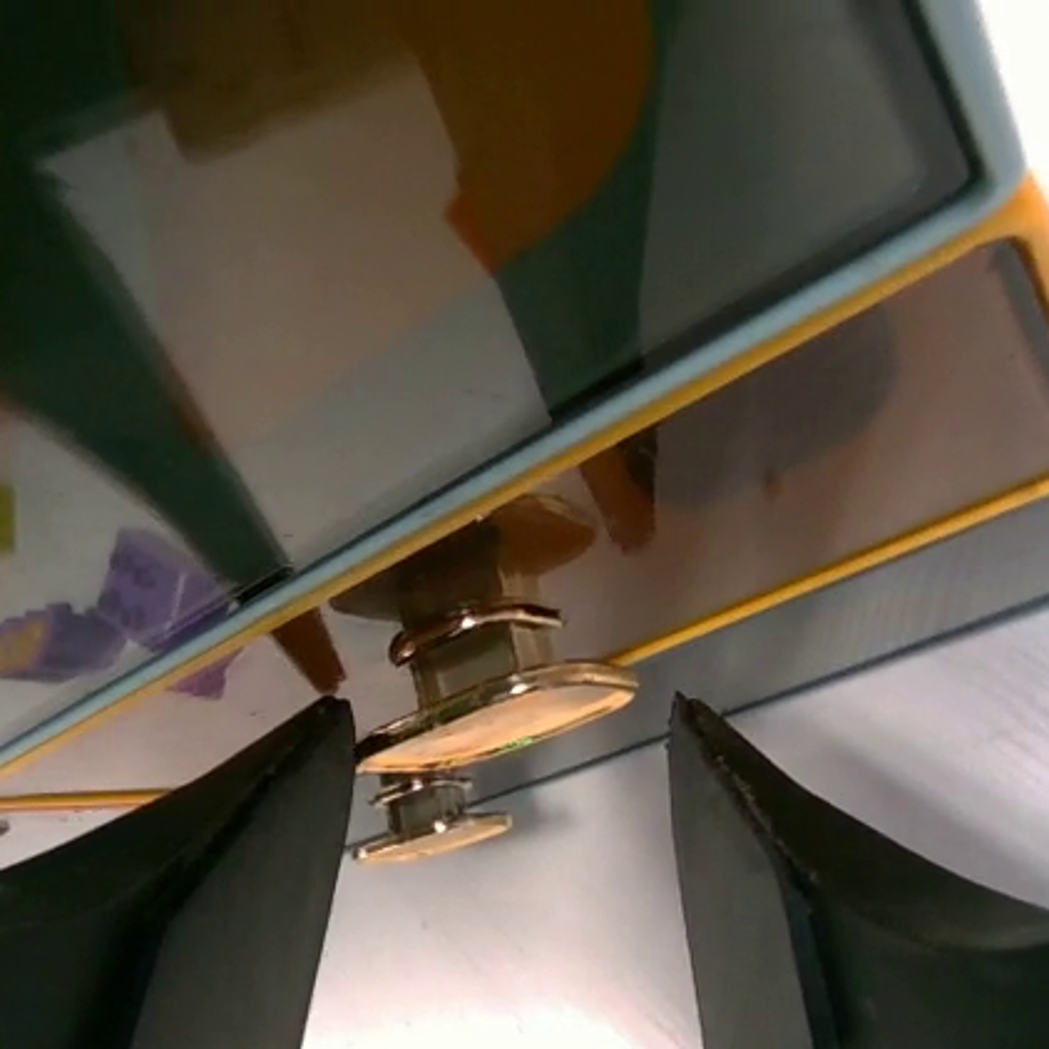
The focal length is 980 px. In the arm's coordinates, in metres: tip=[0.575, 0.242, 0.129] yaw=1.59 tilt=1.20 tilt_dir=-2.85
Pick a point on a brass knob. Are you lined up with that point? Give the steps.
Brass knob: at (495, 702)
Going straight down, the gripper lands at: (511, 719)
Error right in the picture ≈ 0.014 m
Error up in the picture ≈ -0.001 m
Picture right, in the arm's axes = (cos(yaw), sin(yaw)) = (cos(1.59), sin(1.59)) = (-0.019, 1.000)
Picture up, in the arm's axes = (-sin(yaw), cos(yaw)) = (-1.000, -0.019)
Move = error right × picture right + error up × picture up = 0.014 × (-0.019, 1.000) + (-0.001) × (-1.000, -0.019) = (0.001, 0.014) m
Goal = tip + move = (0.575, 0.242) + (0.001, 0.014) = (0.576, 0.256) m
Length of the move = √(0.001² + 0.014²) = 0.014 m
Lined up (within 0.02 m)? 0.014 < 0.02, so yes
